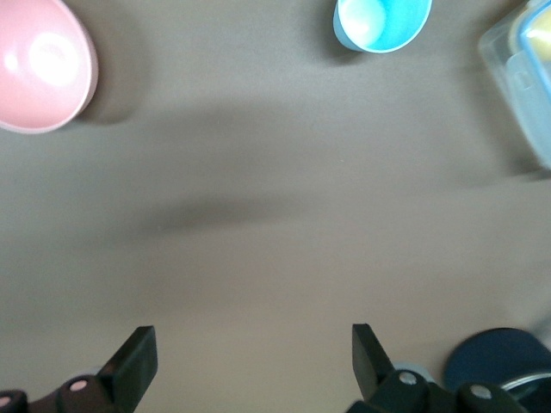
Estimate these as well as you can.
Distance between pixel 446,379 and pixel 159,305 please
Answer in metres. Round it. 0.44 m
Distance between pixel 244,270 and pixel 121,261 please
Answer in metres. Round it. 0.16 m
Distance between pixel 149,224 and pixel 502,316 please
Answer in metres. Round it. 0.51 m
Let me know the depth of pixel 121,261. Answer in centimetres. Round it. 44 cm
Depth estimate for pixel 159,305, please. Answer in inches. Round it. 18 in
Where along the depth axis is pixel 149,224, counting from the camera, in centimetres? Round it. 42 cm
